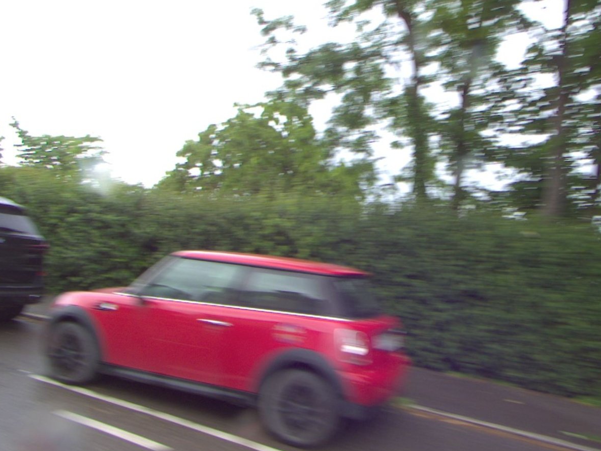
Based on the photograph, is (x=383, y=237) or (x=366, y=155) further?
(x=366, y=155)

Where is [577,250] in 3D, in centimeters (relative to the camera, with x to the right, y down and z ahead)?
(369, 31, 636)

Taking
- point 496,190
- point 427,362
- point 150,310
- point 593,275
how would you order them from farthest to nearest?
point 496,190, point 427,362, point 593,275, point 150,310

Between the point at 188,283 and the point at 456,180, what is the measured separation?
26.0 ft

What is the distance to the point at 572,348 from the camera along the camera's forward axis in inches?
241

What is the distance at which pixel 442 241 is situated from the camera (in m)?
7.33

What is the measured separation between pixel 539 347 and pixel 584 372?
605 millimetres

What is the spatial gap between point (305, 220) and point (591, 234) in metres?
4.24

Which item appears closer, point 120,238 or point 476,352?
point 476,352

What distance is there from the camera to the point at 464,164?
33.0ft

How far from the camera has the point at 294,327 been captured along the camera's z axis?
402cm

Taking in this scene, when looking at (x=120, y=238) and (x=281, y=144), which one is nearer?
(x=120, y=238)

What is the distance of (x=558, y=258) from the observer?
629cm

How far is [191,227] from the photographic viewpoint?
9290 mm

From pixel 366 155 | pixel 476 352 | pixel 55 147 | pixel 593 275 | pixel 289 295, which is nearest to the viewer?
pixel 289 295

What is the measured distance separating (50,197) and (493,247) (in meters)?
8.97

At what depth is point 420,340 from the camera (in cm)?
726

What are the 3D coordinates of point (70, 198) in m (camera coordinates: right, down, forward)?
(-4.60, -0.51, 10.68)

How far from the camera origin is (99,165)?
14.0 metres

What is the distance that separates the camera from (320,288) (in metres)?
4.08

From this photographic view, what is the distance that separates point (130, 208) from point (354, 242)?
15.3 feet

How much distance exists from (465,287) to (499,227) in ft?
3.25

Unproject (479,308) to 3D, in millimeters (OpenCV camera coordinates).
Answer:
(2533, 1122, 6825)
